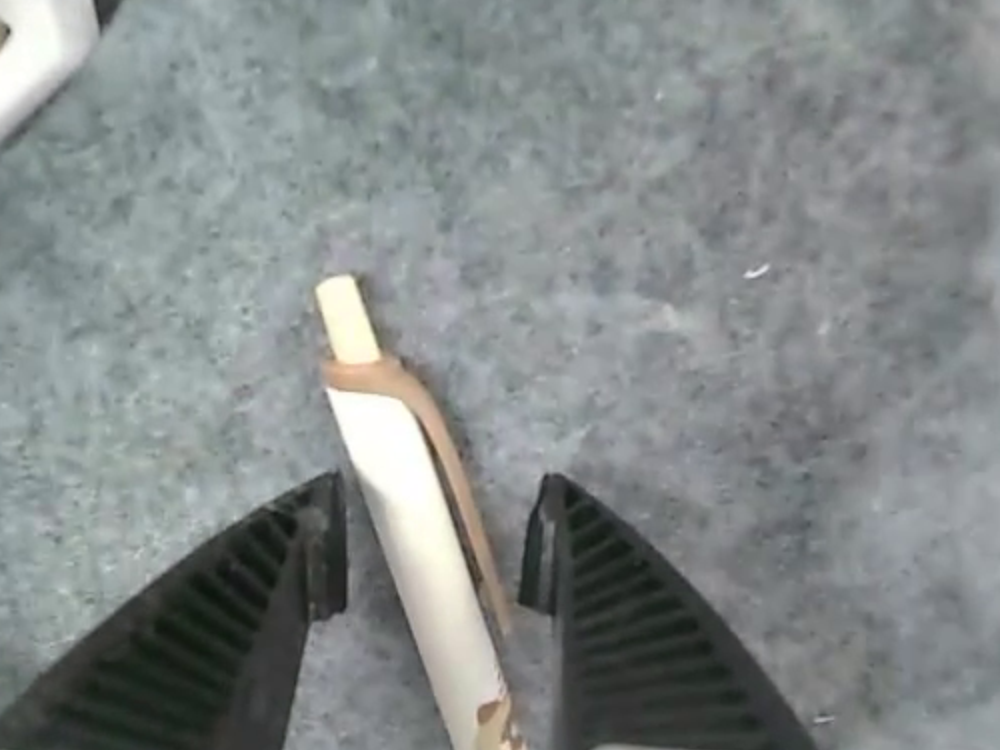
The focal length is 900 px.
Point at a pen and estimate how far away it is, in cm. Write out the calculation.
Pixel: (383, 421)
Endpoints: (382, 553), (480, 518)
Size in the image = sqrt((480 - 382)^2 + (553 - 518)^2) = 104 px
Actual size: about 1.6 cm
Distance from the camera = focal length * actual size / size in the image = 900 * 1.6 / 104 = 13.8 cm
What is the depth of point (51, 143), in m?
0.116
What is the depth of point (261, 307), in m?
0.124
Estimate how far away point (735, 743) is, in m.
0.079
